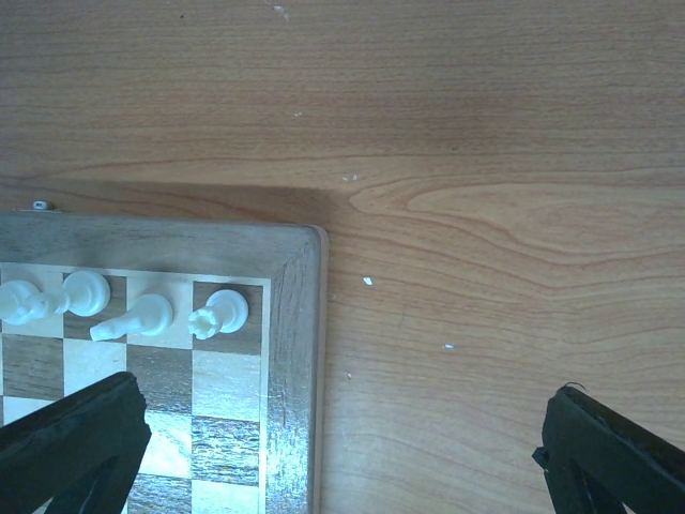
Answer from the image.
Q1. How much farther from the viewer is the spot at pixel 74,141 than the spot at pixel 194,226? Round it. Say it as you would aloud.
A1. Three centimetres

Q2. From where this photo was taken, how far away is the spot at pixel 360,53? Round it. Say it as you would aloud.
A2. Nineteen centimetres

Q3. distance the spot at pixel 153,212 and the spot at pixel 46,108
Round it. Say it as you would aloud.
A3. Seven centimetres

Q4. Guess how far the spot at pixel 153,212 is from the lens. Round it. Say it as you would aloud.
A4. Twenty centimetres

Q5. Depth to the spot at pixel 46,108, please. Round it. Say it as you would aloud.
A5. Twenty centimetres

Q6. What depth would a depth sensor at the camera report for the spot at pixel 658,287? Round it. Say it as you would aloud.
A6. Eighteen centimetres

